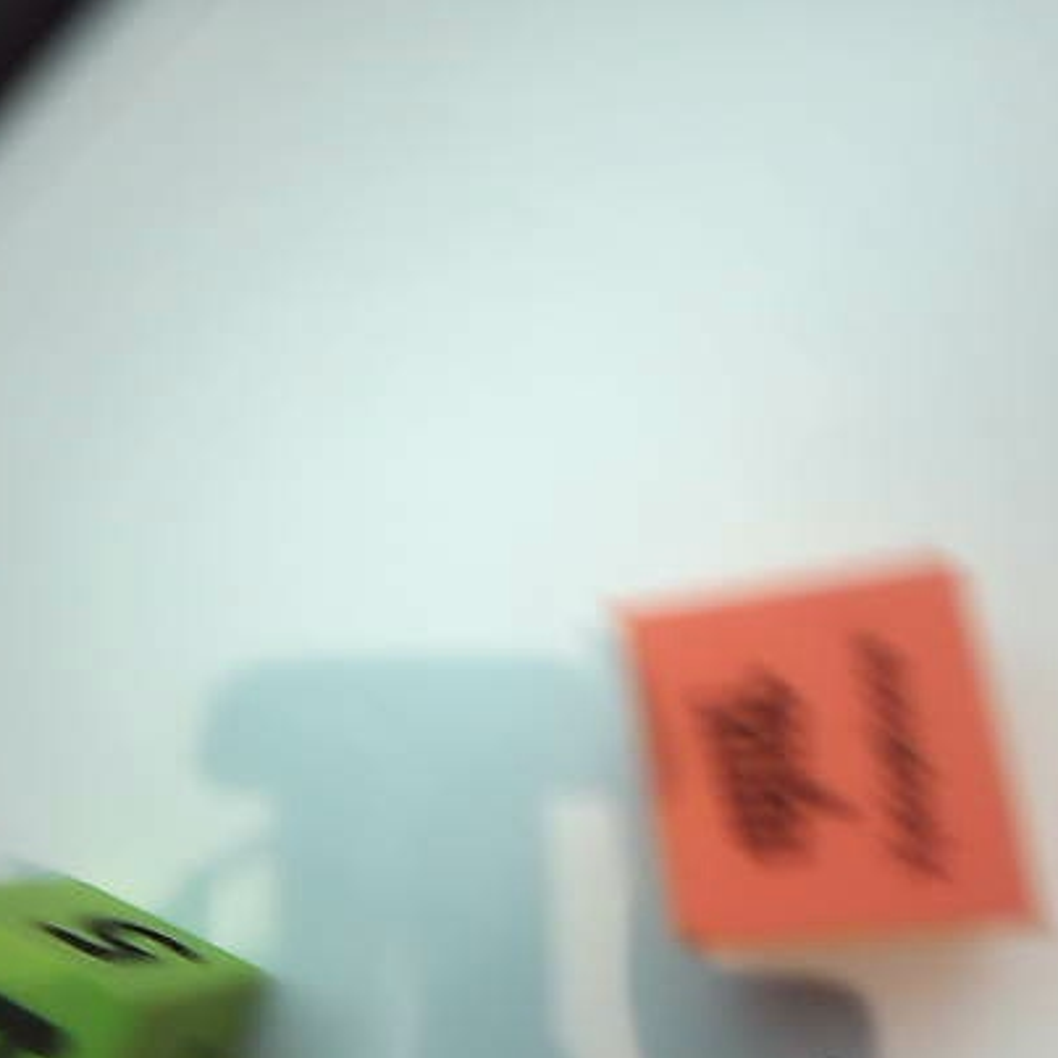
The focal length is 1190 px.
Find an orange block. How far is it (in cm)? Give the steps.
Pixel: (823, 760)
Edge pixels: (801, 583), (860, 943)
Apparent size = √((860 - 801)² + (943 - 583)²) = 365 px
True size ≈ 5.2 cm
Distance = focal length × true size / apparent size = 1190 × 5.2 / 365 = 17.0 cm
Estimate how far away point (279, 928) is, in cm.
24.7
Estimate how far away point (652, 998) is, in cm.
22.4
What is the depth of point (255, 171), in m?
0.272
